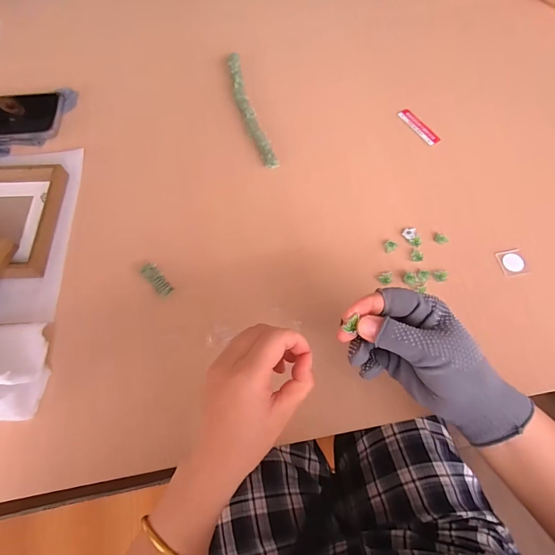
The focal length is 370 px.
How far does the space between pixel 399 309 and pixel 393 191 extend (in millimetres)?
219

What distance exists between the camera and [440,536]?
0.45 m

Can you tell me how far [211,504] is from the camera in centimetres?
27.7

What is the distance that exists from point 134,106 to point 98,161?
0.347 ft

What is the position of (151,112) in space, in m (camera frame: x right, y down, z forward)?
(-0.180, -0.235, 0.532)

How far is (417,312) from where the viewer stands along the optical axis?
11.84 inches

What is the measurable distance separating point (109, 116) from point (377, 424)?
0.59 m

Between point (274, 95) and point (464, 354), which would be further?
point (274, 95)

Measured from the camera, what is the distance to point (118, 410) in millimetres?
373

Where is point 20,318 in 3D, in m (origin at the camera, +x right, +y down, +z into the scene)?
(-0.279, 0.045, 0.405)

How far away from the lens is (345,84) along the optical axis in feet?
1.83

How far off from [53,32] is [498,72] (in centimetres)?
70.2

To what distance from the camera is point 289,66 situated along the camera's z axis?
0.56 m

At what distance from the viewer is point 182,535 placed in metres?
0.27

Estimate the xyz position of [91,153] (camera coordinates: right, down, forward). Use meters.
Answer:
(-0.249, -0.165, 0.499)

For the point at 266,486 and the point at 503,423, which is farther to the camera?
the point at 266,486

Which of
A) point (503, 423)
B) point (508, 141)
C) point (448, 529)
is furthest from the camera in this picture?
point (508, 141)

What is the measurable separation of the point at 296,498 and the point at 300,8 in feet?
2.46

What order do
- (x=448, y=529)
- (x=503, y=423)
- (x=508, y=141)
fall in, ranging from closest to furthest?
1. (x=503, y=423)
2. (x=448, y=529)
3. (x=508, y=141)

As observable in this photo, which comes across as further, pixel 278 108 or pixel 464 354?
pixel 278 108

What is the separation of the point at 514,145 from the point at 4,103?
996mm

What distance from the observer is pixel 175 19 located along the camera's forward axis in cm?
61.9

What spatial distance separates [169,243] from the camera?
0.45m
